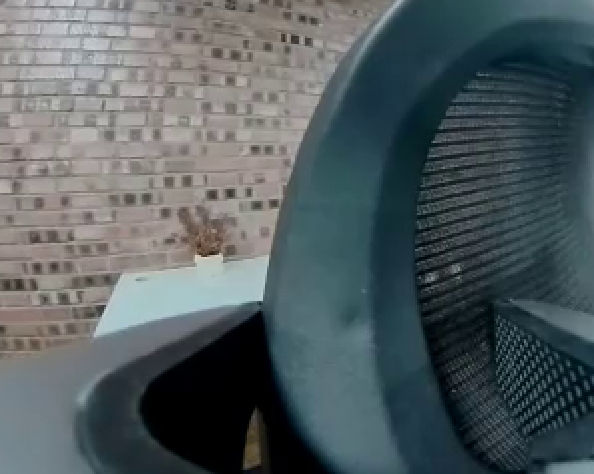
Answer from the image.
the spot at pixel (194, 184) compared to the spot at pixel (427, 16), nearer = spot at pixel (427, 16)
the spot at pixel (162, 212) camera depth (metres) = 1.229
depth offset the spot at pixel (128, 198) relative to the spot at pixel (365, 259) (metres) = 1.103
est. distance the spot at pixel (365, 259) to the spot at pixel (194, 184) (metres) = 1.278
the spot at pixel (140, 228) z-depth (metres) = 1.210
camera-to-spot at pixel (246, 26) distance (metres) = 1.172
